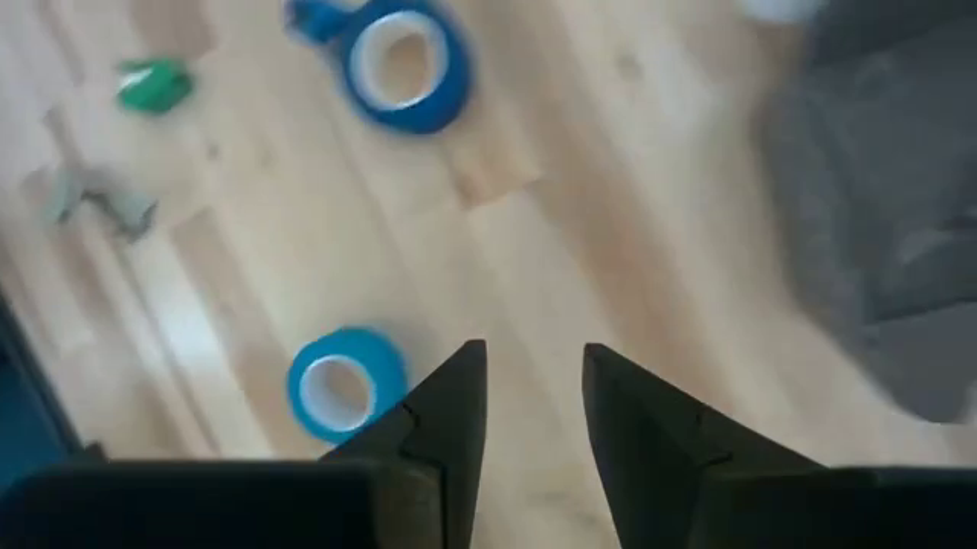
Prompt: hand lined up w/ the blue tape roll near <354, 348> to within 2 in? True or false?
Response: False

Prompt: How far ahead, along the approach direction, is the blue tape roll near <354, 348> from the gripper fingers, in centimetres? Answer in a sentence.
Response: The approach depth from the fingertips to the blue tape roll near <354, 348> is about 13.7 cm.

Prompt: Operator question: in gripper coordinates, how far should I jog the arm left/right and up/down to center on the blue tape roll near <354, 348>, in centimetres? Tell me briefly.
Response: It's 8.2 cm to the left and 7.2 cm down.

